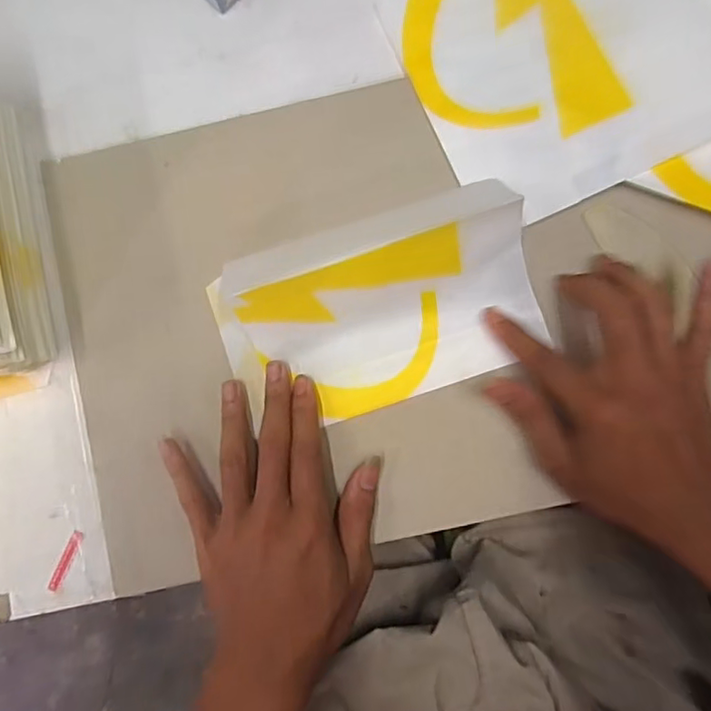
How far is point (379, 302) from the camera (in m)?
0.34
